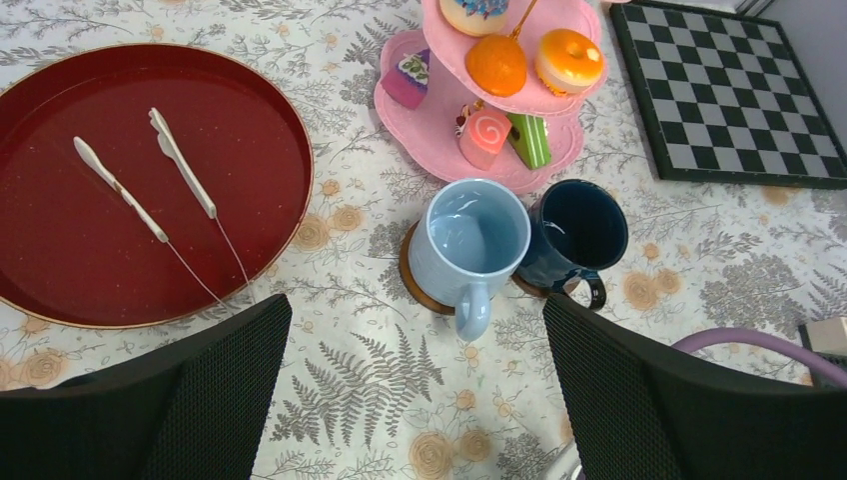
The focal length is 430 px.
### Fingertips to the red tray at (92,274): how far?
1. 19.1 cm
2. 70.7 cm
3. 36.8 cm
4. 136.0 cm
3

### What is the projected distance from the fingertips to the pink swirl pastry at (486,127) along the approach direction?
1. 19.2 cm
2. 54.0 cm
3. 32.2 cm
3

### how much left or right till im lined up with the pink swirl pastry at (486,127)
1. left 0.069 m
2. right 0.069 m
2

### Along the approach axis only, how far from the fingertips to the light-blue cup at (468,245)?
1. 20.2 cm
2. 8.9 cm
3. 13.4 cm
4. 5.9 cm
1

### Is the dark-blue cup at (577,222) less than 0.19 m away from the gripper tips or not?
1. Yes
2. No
2

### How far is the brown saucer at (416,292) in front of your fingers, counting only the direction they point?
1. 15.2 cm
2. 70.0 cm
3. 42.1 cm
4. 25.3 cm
1

